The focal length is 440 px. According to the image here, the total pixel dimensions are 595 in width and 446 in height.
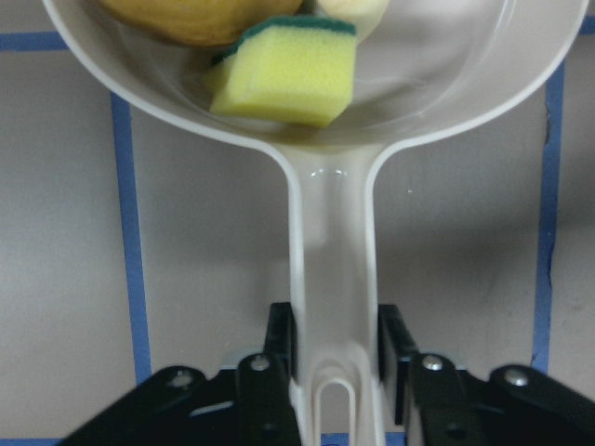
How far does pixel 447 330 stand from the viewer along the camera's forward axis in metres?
0.256

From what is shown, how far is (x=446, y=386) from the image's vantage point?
97 millimetres

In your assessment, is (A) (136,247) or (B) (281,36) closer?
(B) (281,36)

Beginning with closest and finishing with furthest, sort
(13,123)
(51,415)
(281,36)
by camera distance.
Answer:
1. (281,36)
2. (13,123)
3. (51,415)

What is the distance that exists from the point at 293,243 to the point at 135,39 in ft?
0.378

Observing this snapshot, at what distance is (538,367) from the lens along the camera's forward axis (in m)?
0.259

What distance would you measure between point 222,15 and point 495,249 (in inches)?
7.45

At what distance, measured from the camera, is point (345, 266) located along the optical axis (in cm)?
15.7

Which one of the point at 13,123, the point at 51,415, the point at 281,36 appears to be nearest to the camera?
the point at 281,36

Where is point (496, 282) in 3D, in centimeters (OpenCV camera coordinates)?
(11.2, 3.6, 25.3)

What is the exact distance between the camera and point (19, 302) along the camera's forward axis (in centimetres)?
25.3

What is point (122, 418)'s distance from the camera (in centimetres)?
8.9

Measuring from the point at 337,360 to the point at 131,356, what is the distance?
156mm

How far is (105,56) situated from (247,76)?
2.10 inches

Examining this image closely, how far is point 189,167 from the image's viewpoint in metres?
0.244

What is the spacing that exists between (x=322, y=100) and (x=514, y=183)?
0.462 ft

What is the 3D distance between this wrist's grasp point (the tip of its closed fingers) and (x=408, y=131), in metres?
0.081

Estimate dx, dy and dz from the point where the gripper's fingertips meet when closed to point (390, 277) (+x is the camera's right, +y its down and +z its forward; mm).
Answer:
(38, -6, 93)

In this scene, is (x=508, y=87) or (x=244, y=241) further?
(x=244, y=241)

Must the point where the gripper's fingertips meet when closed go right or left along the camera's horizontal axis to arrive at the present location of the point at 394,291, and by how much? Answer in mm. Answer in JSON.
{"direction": "right", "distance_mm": 41}

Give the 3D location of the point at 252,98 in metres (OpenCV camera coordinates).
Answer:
(-0.020, -0.046, 0.162)

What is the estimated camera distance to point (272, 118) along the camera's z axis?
17.6 centimetres

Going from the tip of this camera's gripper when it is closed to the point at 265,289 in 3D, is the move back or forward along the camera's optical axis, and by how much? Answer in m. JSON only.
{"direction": "forward", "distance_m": 0.093}

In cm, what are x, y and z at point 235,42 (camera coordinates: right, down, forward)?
(-3.0, -7.8, 18.8)

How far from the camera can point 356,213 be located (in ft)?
0.513

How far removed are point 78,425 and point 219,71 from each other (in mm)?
227
